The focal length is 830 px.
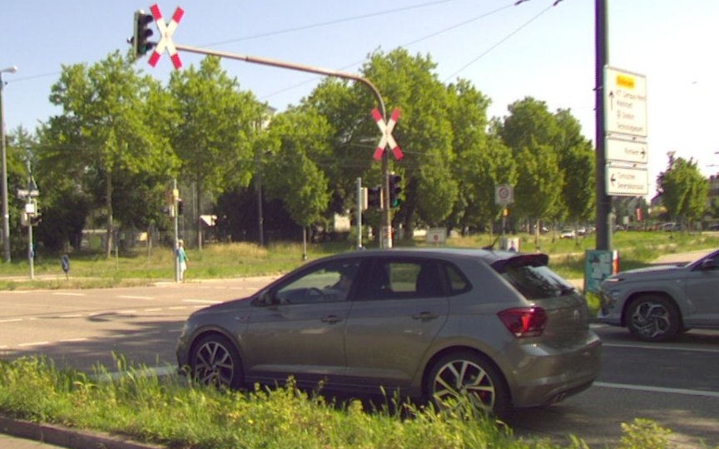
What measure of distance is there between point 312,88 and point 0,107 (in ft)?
111

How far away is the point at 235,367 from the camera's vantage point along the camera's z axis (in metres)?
7.91

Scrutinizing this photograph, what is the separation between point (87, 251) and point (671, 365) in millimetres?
54076

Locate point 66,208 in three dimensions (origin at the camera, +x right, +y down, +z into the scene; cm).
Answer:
(-2123, -124, 5787)

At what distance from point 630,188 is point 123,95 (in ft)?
121

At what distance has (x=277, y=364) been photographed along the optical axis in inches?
303

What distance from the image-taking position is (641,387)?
8735 mm

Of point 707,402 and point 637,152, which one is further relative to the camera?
point 637,152

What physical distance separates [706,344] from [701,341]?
1.00 ft

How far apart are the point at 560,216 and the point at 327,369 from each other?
254 feet

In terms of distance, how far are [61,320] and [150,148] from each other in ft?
122

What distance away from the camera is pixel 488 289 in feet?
22.3

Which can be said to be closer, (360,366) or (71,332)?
(360,366)

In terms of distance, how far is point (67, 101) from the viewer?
49042 millimetres

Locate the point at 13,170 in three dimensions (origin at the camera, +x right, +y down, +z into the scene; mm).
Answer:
(-23750, -3682, 54152)

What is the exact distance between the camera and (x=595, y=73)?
1879 cm

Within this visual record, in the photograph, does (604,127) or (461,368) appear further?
(604,127)

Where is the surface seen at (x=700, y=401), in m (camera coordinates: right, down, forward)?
(2.94, 1.53, 8.10)

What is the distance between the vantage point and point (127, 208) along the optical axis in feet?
199

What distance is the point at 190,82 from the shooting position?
5541 centimetres

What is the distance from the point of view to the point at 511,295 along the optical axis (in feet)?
22.0

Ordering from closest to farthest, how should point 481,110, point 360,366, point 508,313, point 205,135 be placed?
point 508,313, point 360,366, point 205,135, point 481,110

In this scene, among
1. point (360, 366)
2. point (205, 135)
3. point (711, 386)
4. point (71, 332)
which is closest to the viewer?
point (360, 366)
